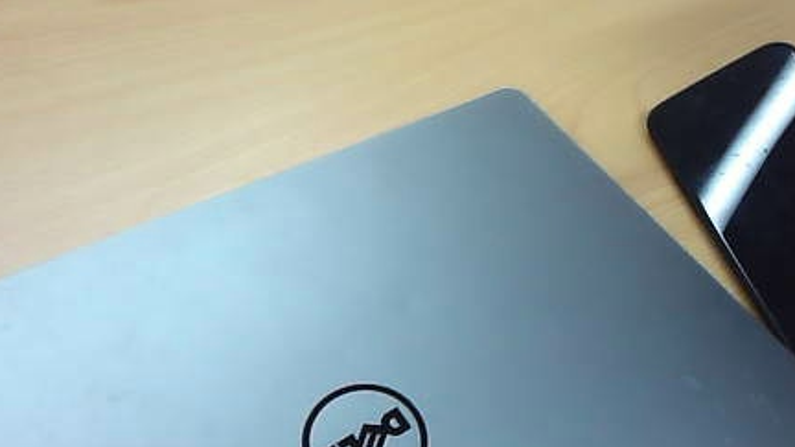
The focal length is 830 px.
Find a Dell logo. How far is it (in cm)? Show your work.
Location: (363, 438)
Edges: (302, 443), (426, 443)
Size in the image = 426 - 302 = 124 px
Real size ≈ 3.9 cm
Distance = focal length × real size / size in the image = 830 × 3.9 / 124 = 26.1 cm
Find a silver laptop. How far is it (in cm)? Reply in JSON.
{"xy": [437, 326], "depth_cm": 30.3}
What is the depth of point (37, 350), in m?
0.265
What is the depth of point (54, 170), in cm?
33.7
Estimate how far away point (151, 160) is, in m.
0.351
